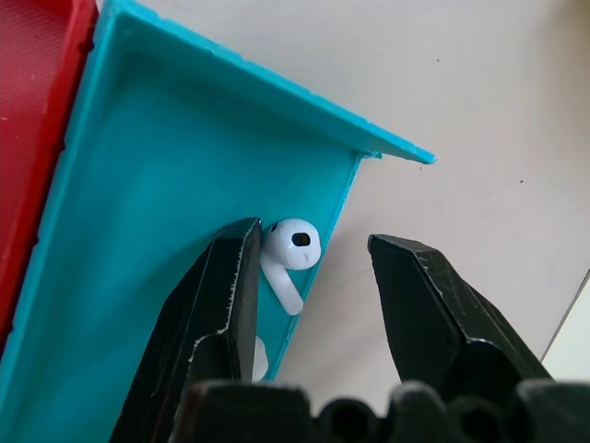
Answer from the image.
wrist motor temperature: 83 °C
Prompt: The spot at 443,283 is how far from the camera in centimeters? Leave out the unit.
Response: 7.0

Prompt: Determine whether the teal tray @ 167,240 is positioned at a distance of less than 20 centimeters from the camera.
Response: yes

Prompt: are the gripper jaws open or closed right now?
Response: open

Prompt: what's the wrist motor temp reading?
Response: 83 °C

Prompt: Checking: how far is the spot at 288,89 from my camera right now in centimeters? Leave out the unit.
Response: 6.8

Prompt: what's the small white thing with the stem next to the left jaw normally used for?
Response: It's a wireless earbud, used for listening to audio.

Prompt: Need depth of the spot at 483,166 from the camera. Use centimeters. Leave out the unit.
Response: 14.3

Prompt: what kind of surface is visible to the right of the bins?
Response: plain, light off-white surface

